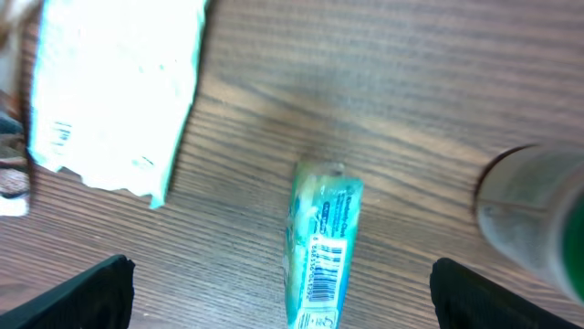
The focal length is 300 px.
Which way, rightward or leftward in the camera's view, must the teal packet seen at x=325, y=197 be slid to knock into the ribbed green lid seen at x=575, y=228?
Rightward
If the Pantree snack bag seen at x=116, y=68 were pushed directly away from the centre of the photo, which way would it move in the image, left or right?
Left
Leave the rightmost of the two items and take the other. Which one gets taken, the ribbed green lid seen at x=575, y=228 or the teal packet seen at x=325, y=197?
The teal packet
